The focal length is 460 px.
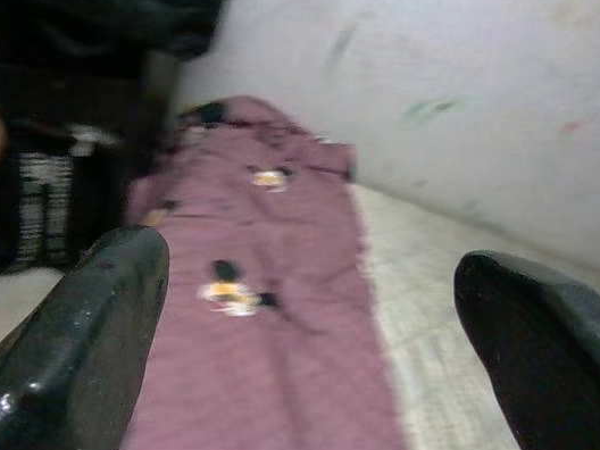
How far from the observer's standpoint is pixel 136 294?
0.08m

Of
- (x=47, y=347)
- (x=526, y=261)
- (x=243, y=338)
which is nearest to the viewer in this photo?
(x=47, y=347)

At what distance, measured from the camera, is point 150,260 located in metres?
0.09

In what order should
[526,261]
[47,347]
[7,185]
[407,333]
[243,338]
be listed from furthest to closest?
[7,185], [407,333], [243,338], [526,261], [47,347]

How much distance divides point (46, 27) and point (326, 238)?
2.202ft

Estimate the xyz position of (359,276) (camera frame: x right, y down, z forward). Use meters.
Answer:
(0.114, 0.099, 0.890)

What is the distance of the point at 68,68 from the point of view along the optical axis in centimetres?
90.7

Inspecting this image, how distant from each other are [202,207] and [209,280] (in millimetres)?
207

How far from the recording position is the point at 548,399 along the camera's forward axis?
72mm

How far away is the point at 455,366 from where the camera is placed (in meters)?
0.80

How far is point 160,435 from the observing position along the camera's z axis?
467mm

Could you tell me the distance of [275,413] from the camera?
1.801ft

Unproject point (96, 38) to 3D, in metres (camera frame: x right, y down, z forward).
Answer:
(-0.387, -0.355, 0.864)

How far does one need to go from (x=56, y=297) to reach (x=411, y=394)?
706 mm

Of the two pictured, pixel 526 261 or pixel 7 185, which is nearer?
pixel 526 261

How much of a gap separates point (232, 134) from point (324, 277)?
550 millimetres

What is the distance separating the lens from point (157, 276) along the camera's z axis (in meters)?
0.09

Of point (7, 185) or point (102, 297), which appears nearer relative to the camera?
point (102, 297)

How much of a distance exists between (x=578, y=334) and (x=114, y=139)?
3.534 ft

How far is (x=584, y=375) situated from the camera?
64 mm

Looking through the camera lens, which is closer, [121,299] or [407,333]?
[121,299]

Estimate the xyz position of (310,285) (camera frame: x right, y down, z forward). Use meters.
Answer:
(0.018, 0.103, 0.785)

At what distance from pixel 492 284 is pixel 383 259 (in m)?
0.97
